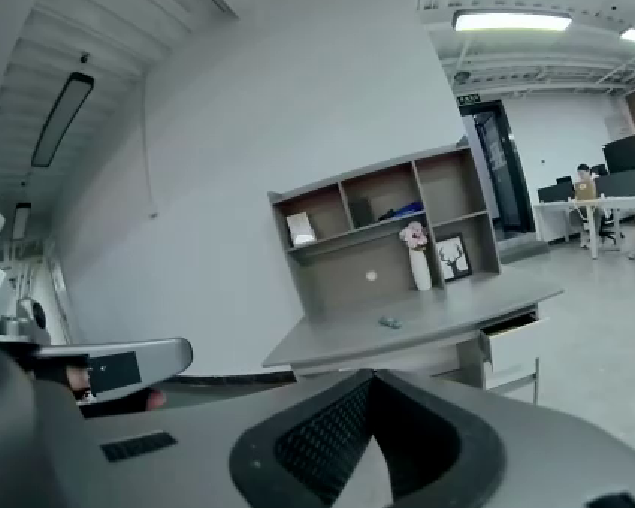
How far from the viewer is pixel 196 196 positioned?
42.42 inches

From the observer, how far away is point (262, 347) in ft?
3.465

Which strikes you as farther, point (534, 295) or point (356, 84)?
point (356, 84)

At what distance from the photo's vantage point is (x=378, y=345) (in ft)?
1.769

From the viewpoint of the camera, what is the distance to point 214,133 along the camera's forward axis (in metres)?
1.018

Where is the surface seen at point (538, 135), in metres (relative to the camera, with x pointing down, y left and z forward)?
(-1.865, -3.147, 2.088)

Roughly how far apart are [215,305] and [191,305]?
170 millimetres

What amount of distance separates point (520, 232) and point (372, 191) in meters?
3.461

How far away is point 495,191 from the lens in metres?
2.943

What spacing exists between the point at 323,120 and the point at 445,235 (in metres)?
0.694

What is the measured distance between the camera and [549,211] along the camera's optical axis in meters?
2.155

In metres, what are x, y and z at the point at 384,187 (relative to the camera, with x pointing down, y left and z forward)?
(-0.266, -0.258, 0.839)

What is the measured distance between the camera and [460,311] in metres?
0.538

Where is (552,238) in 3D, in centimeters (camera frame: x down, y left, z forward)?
(-27.4, -343.7, 220.5)

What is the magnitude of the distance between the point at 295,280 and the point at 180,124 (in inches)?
41.14

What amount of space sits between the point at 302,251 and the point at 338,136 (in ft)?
1.629

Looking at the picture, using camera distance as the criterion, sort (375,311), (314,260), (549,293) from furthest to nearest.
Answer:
(314,260), (375,311), (549,293)

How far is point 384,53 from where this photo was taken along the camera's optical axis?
0.762m

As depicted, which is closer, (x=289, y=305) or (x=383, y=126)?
(x=383, y=126)

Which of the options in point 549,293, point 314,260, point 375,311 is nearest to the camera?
point 549,293

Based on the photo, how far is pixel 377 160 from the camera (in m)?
0.828

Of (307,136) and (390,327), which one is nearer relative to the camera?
(390,327)

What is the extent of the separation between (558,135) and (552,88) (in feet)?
2.418
